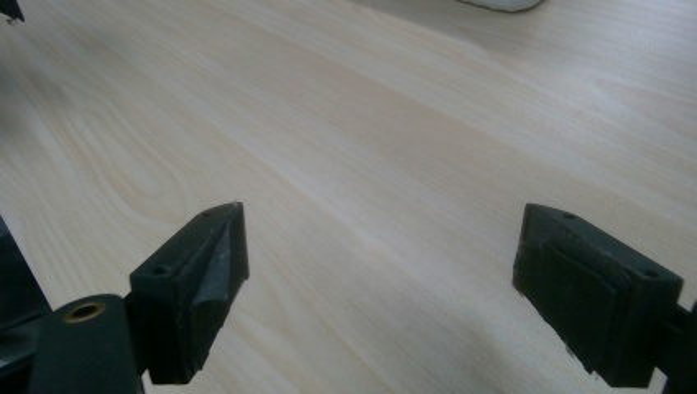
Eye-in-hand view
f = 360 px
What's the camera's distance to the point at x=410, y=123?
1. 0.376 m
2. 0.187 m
2. 0.187 m
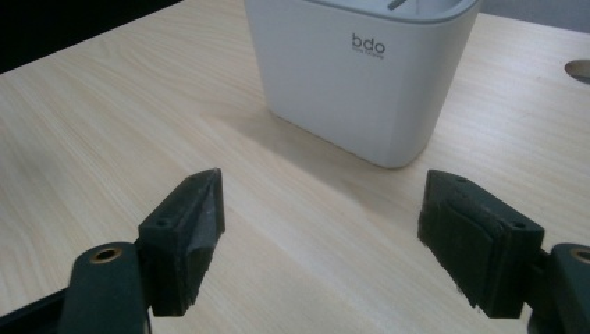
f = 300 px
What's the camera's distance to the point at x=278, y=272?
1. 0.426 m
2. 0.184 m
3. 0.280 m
2. 0.184 m
